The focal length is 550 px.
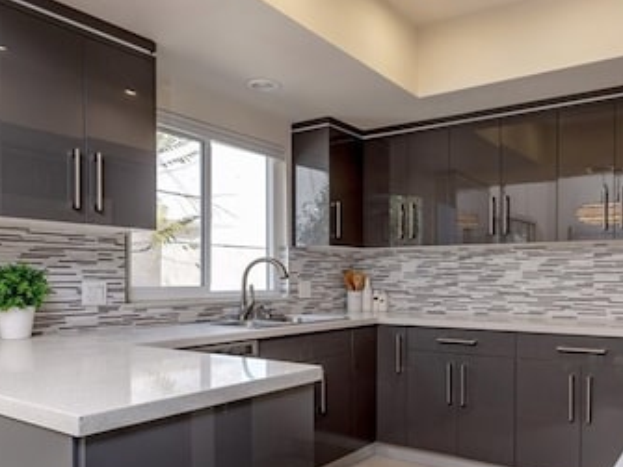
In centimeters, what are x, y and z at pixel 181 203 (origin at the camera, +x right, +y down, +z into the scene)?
(-70, -15, 319)

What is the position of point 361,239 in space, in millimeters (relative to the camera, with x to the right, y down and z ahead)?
(366, 50, 3867)

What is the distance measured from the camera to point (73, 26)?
2.35m

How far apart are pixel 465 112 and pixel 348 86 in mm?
884

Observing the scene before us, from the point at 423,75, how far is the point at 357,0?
65 cm

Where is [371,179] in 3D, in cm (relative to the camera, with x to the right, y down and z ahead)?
(44, -37, 394)

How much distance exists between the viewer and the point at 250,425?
1.32 meters

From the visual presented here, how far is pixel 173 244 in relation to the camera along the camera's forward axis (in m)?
3.13

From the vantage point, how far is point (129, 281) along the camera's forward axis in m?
2.84

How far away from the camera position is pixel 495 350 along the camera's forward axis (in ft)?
9.80

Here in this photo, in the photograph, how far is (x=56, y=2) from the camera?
2.30 m

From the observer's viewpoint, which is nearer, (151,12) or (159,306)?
(151,12)

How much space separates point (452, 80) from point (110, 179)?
188 centimetres

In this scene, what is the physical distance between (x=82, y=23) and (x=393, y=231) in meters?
2.18

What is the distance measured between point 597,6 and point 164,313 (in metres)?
2.67

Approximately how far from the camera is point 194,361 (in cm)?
161

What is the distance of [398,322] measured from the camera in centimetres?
337

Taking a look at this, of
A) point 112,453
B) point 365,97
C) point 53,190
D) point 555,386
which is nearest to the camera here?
point 112,453

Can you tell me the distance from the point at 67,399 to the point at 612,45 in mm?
2705

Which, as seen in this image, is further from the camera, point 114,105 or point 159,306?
point 159,306

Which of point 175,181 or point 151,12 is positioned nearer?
point 151,12

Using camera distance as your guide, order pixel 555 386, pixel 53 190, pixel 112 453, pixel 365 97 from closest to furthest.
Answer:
pixel 112 453, pixel 53 190, pixel 555 386, pixel 365 97

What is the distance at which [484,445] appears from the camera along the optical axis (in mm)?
2968
